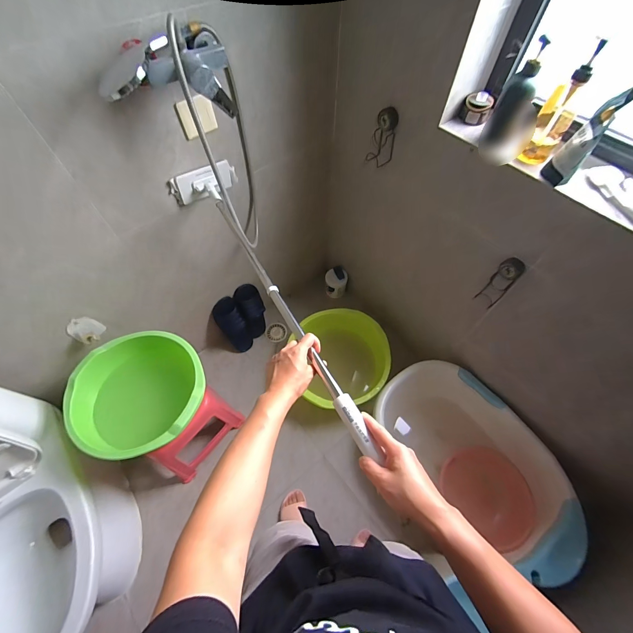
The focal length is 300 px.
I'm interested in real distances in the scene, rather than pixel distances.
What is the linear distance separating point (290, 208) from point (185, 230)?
18.85 inches

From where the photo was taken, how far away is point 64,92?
0.584 m

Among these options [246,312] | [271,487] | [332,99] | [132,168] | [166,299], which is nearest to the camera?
[132,168]

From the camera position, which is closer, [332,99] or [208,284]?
[332,99]

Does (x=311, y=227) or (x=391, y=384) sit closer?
(x=391, y=384)

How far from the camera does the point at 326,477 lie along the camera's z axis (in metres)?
1.256

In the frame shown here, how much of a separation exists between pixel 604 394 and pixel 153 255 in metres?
1.428

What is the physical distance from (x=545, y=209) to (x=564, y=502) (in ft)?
3.132

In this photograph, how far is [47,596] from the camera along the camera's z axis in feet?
2.724

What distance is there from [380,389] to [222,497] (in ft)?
3.436

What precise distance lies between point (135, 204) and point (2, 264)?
1.057 feet

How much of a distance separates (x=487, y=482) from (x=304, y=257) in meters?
1.214

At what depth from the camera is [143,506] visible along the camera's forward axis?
119.0cm

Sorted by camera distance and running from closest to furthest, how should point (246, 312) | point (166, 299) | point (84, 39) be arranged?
point (84, 39) → point (166, 299) → point (246, 312)

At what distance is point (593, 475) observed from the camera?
3.411 feet

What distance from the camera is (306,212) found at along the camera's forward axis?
135.2cm

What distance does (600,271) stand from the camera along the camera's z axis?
2.394 feet

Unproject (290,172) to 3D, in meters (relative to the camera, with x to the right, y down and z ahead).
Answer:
(-0.096, -0.531, 1.127)

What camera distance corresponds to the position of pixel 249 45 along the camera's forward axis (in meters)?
0.737

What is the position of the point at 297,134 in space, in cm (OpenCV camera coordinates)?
(-6.4, -61.4, 102.8)

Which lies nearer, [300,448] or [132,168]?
[132,168]

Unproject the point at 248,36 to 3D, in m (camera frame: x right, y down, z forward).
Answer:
(-0.162, -0.663, 0.721)

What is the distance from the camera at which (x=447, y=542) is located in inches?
12.96
